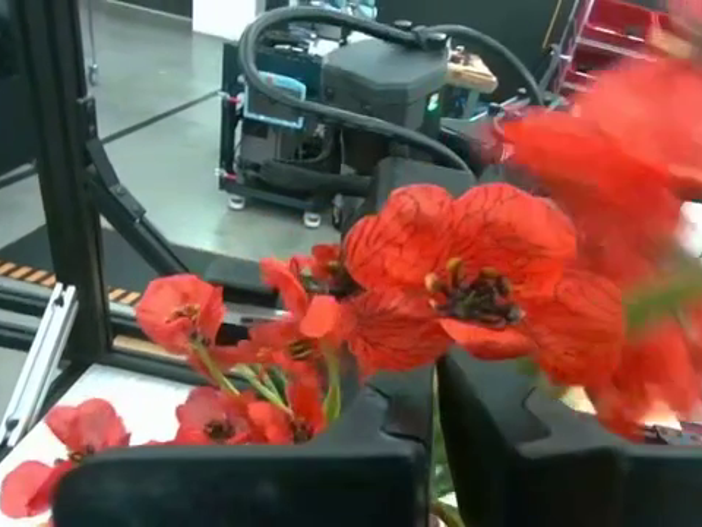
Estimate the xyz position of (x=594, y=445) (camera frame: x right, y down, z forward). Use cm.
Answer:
(2.9, 2.2, 5.4)

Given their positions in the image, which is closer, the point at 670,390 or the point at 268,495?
the point at 268,495

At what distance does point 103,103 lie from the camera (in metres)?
3.699

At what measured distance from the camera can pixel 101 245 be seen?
18.98 inches

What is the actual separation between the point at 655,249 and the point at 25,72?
18.01 inches

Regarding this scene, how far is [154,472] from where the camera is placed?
3.5cm

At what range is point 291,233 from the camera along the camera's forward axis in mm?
2619

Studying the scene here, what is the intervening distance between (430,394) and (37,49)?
17.12 inches

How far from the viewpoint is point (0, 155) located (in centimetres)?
250.2

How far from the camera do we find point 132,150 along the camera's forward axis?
315.0cm

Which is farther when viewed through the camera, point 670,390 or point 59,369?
point 59,369

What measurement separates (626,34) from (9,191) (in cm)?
413.3

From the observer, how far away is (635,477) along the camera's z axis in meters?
0.033

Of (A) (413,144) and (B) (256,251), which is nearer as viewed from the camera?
(A) (413,144)

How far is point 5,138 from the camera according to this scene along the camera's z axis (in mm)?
2510

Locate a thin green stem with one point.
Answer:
[435, 507]

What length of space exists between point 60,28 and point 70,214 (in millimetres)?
157

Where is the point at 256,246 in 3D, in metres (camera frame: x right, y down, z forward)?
(-0.470, -0.085, 2.437)

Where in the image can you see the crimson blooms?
(468, 278)
